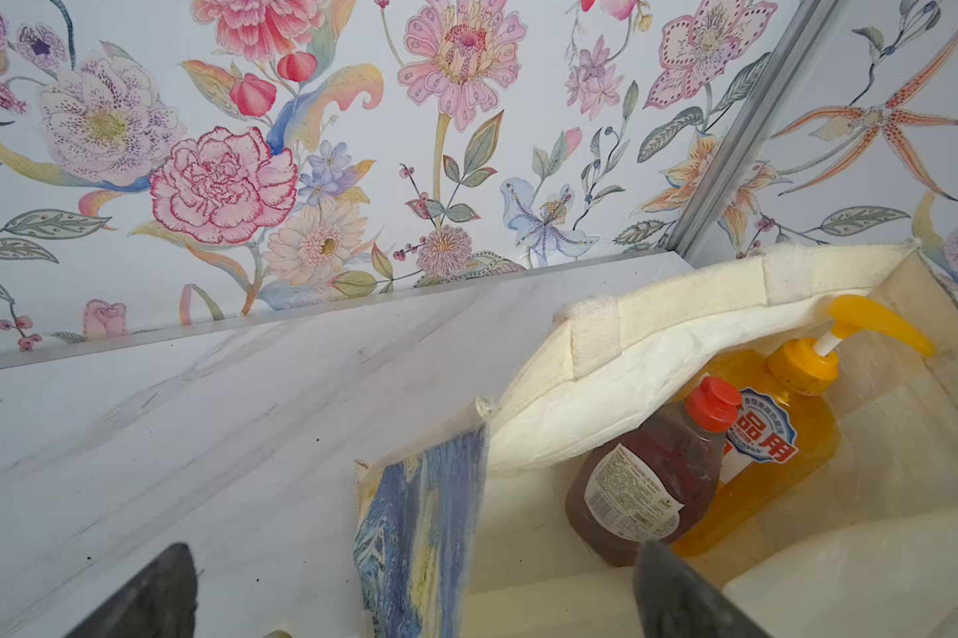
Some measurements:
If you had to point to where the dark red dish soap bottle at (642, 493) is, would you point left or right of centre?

right

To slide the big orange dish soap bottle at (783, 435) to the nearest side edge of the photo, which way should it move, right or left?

right

